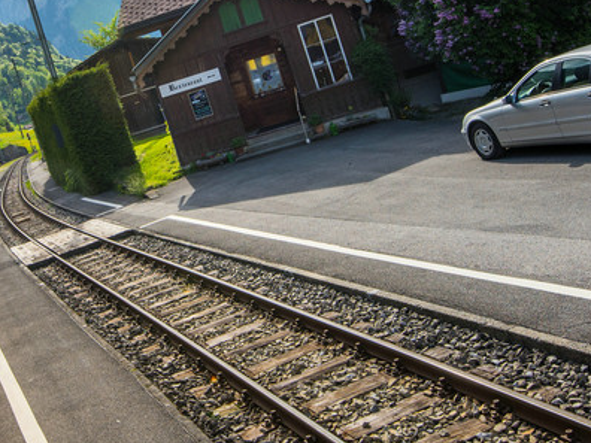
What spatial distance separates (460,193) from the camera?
38.9 ft

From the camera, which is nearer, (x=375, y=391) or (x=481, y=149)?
(x=375, y=391)

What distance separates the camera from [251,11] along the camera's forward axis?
23.0 m

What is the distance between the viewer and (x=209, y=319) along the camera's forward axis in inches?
347

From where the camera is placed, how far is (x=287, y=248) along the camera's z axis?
11.1 metres

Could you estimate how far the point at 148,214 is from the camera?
55.1 feet

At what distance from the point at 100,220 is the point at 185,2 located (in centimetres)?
1357

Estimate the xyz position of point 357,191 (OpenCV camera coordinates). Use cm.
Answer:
(99, -59, 1378)

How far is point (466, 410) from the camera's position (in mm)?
5849

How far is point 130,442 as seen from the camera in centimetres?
636

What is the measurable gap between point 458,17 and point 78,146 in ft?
37.1

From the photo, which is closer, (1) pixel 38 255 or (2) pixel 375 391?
(2) pixel 375 391

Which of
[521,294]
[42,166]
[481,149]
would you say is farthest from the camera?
[42,166]

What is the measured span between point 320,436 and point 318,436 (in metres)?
0.02

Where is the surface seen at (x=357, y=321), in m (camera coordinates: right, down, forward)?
(0.53, 0.96, 7.75)

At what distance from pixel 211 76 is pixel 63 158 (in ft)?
24.8

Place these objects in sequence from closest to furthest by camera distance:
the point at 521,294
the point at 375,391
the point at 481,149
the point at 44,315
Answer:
the point at 375,391 → the point at 521,294 → the point at 44,315 → the point at 481,149

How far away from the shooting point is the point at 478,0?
60.8ft

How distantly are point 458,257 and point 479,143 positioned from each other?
5246 mm

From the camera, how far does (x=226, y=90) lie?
22.5 metres

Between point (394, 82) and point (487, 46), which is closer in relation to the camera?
point (487, 46)

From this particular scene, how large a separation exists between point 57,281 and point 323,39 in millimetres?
13585

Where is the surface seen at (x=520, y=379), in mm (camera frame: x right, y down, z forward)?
(1570, 1129, 6081)
